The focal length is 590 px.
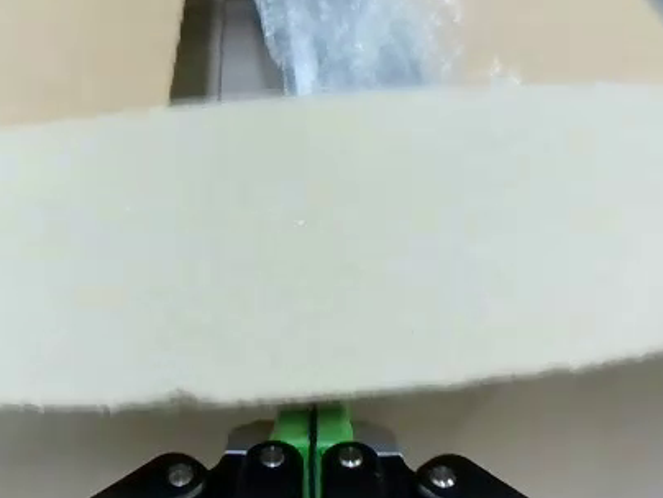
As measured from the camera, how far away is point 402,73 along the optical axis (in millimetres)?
212

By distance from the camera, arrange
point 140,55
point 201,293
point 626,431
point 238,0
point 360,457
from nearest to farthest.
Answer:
1. point 360,457
2. point 201,293
3. point 140,55
4. point 626,431
5. point 238,0

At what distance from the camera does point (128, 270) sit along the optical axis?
0.131 m

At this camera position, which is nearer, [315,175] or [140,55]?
[315,175]

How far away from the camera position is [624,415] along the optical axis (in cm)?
24.2

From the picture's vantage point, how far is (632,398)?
246mm

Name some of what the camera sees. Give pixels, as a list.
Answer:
- clocks (345, 17)

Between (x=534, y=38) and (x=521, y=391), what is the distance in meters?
0.150

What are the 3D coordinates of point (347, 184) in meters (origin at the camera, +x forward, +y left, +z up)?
(0.155, -0.004, 0.017)

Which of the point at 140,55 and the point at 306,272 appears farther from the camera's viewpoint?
the point at 140,55

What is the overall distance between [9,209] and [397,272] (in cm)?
10.5

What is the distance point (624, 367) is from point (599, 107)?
0.434 ft

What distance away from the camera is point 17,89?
0.204 meters

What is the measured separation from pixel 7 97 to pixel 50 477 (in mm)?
160

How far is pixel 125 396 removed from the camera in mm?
108

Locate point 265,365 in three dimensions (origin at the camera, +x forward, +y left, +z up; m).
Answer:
(0.114, 0.013, -0.023)

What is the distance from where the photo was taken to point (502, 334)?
120mm

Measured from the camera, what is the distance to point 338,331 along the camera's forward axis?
0.397 ft
